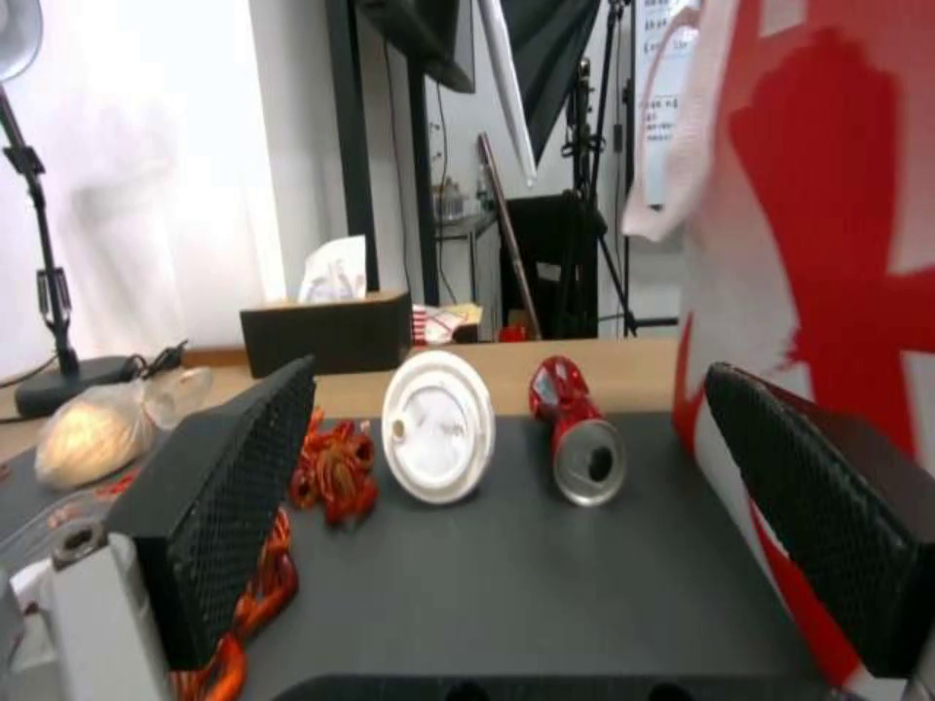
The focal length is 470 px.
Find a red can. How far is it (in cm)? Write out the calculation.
Location: (589, 465)
Edges: (551, 358), (603, 503)
Apparent span = √((603 - 551)² + (503 - 358)²) = 154 px
Actual span ≈ 12.5 cm
Depth = focal length × actual span / apparent span = 470 × 12.5 / 154 = 38.1 cm
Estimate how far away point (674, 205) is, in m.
0.210
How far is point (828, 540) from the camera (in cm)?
8.2
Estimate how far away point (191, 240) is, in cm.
74.1
